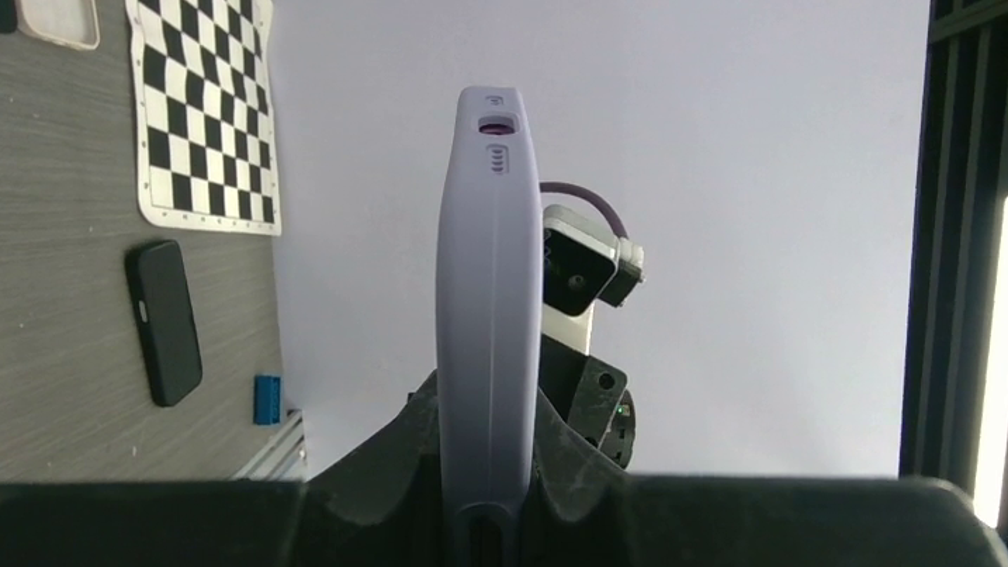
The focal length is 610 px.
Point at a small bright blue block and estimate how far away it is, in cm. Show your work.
Location: (267, 384)
Edges: (267, 376), (267, 424)
Size in the image = 424 - 376 = 48 px
True size ≈ 6.2 cm
Distance = focal length · true size / size in the image = 610 · 6.2 / 48 = 78.8 cm
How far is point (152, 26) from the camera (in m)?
0.574
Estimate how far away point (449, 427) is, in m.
0.079
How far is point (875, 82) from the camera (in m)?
0.844
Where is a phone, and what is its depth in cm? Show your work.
Location: (155, 273)
Edges: (149, 244), (180, 400)
Size in the image = √((180 - 149)² + (400 - 244)²) = 159 px
True size ≈ 15.3 cm
Distance = focal length · true size / size in the image = 610 · 15.3 / 159 = 58.7 cm
